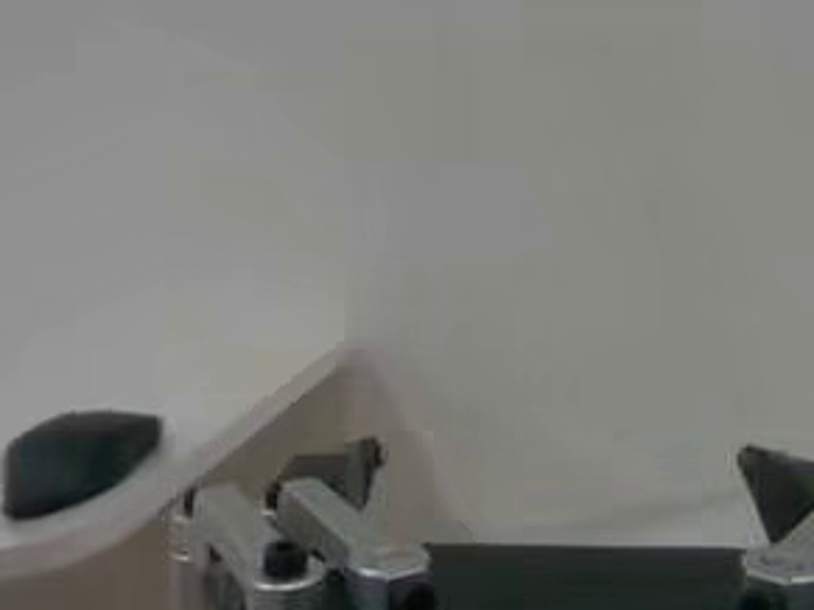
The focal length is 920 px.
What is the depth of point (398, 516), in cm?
77.1
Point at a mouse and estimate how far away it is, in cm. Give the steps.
Position in the image: (79, 451)
Endpoints: (5, 481), (161, 429)
Size in pixels = √((161 − 5)² + (481 − 429)²) = 164 px
Real size ≈ 8.6 cm
Distance = focal length × real size ÷ size in pixels = 920 × 8.6 ÷ 164 = 48.2 cm
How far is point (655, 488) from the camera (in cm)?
72.7
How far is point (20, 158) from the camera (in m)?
0.766
